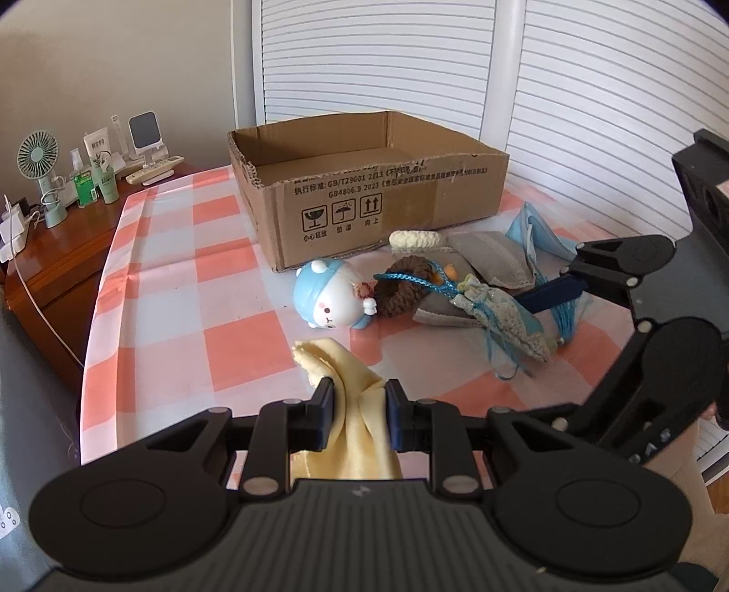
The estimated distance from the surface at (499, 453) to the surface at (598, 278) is 14.6 cm.
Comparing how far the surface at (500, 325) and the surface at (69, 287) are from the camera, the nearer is the surface at (500, 325).
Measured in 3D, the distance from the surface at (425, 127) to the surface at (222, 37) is 77.9 cm.
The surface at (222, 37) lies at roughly 69.2 cm from the camera.
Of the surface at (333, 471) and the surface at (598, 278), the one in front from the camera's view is the surface at (333, 471).
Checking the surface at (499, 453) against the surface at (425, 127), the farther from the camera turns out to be the surface at (425, 127).
